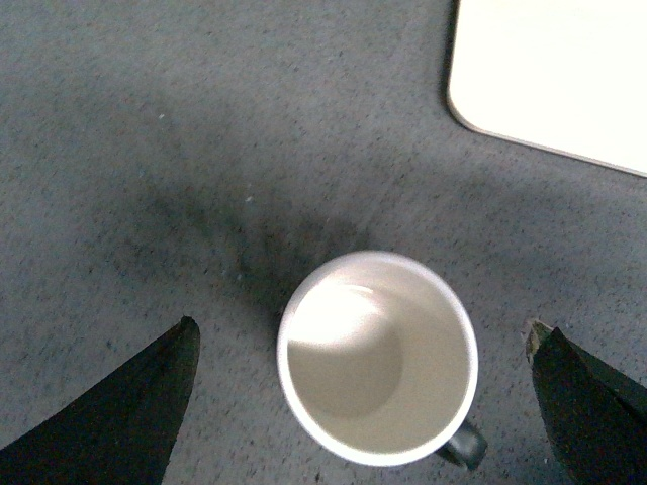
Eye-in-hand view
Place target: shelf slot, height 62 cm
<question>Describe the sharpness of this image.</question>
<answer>Slightly soft and grainy</answer>
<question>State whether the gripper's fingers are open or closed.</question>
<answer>Open</answer>
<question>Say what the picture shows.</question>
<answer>A pale cup with a dark handle sits between two black gripper fingers on a dark speckled surface, with part of a flat white object at the top right.</answer>
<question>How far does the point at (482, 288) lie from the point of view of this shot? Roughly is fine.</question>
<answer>Maybe 27 cm.</answer>
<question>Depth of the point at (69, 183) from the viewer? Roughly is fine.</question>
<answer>It's 27 cm away.</answer>
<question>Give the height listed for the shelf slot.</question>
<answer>The shelf slot's listed height is 62 cm.</answer>
